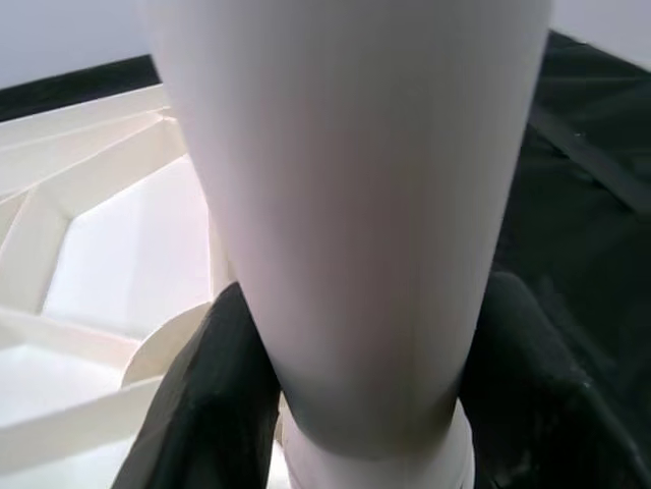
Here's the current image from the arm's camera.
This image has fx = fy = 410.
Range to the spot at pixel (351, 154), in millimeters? 48 millimeters
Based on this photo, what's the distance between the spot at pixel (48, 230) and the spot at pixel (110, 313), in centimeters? 10.1 centimeters
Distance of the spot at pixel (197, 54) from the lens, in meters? 0.045 meters
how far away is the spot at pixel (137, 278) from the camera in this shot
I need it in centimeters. 24.5 centimeters
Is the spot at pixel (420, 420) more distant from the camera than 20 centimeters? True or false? false
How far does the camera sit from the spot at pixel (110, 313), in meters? 0.224 meters
